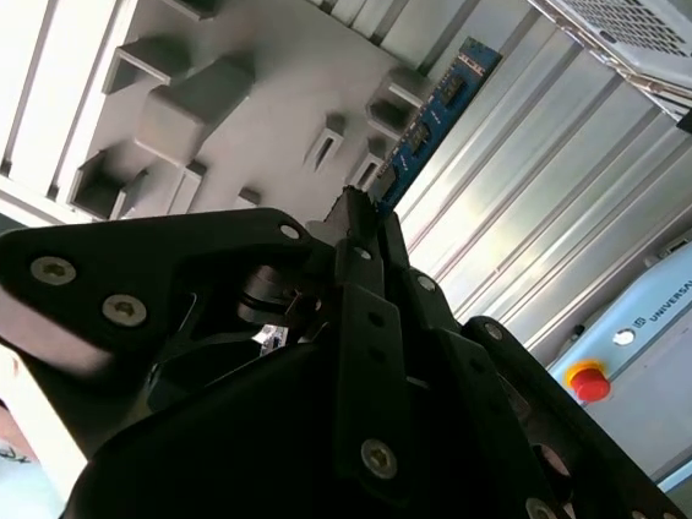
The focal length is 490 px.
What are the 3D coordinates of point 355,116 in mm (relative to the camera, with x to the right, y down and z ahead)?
(7, -104, 355)

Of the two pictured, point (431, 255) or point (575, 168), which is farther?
point (431, 255)

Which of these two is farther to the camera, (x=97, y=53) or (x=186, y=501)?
(x=97, y=53)

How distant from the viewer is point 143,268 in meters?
0.084

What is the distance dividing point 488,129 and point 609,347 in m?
0.215

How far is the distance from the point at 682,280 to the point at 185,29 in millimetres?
416

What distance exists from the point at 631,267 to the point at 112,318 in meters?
0.444

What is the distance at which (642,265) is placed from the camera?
416 millimetres

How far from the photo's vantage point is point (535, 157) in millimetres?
375

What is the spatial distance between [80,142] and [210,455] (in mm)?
383

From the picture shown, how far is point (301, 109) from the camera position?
353 millimetres

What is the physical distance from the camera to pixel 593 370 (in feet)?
1.396

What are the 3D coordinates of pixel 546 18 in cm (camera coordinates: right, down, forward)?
(13.4, -16.1, 32.6)

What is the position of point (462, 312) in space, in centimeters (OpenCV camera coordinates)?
(10.7, 4.9, 45.1)

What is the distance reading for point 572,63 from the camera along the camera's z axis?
0.339 meters

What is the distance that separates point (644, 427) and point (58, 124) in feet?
1.977

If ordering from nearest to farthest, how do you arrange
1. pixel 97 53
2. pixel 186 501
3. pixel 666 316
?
1. pixel 186 501
2. pixel 97 53
3. pixel 666 316

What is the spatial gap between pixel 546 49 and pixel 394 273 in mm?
276

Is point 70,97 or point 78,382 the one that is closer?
point 78,382

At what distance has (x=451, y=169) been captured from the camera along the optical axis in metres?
0.381

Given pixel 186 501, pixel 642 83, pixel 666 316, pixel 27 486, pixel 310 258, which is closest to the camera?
pixel 186 501

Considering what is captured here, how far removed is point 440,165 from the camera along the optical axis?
380mm

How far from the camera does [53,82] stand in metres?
0.348
